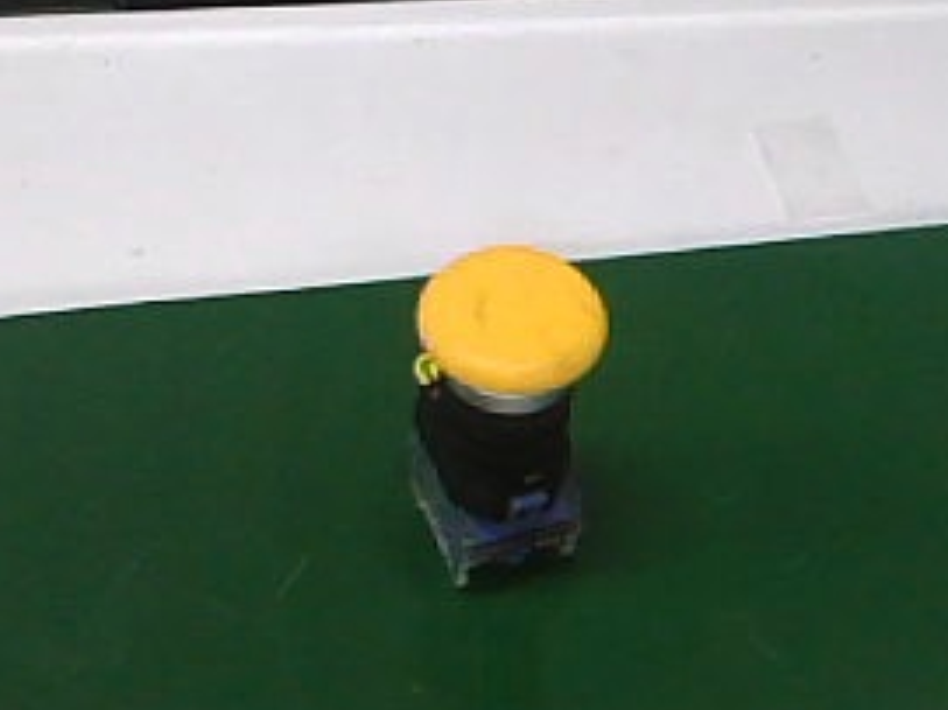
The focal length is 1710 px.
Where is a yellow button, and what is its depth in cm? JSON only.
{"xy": [512, 323], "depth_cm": 33.2}
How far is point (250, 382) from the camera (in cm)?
41.6
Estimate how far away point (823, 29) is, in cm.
62.3
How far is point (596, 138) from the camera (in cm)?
57.8
